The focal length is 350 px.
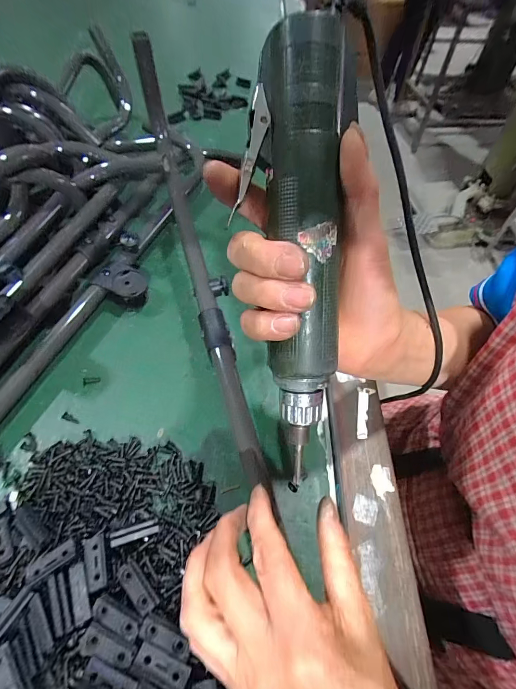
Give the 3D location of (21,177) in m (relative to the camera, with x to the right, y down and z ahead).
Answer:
(-0.247, -0.174, 0.368)

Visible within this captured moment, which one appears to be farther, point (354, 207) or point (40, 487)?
point (40, 487)

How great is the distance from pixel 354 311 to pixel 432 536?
283 mm

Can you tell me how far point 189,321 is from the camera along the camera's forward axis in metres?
0.403

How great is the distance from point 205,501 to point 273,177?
24.8 centimetres

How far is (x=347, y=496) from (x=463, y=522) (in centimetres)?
13.6

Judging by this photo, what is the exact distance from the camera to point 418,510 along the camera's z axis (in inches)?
14.86

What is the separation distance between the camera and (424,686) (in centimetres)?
22.8

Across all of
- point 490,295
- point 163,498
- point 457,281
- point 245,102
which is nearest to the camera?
point 163,498

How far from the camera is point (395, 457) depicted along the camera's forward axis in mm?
445

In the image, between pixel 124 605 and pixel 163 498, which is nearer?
pixel 124 605

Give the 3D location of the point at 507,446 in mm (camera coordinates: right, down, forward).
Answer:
(173, 71, 245)

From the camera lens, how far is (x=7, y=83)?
1.382 ft

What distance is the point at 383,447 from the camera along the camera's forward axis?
0.314 metres

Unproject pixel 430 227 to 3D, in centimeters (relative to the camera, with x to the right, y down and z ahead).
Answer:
(87.7, -59.8, 179.9)

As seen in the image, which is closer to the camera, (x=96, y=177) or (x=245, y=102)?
(x=96, y=177)

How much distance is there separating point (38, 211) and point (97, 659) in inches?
15.85

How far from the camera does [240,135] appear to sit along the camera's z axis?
689 mm

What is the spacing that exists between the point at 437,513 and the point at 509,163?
1.940 metres

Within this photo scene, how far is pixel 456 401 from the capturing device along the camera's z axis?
0.325 meters

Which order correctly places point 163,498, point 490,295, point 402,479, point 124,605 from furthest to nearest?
point 402,479 → point 490,295 → point 163,498 → point 124,605

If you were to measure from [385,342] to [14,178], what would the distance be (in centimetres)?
40.1

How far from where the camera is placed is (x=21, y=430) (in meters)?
0.327
